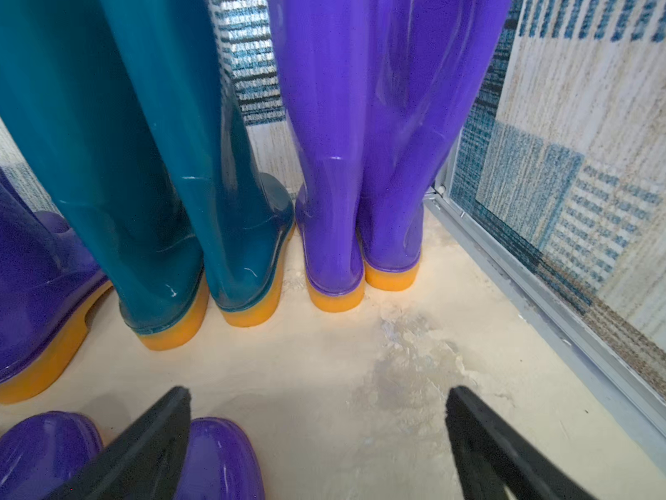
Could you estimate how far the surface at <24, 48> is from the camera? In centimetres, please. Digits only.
11.6
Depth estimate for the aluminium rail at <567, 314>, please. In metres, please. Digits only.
0.301
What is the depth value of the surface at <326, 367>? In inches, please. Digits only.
9.4
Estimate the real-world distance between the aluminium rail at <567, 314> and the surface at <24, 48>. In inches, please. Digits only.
17.5
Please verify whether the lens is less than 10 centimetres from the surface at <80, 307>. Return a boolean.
False
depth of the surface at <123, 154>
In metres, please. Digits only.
0.171
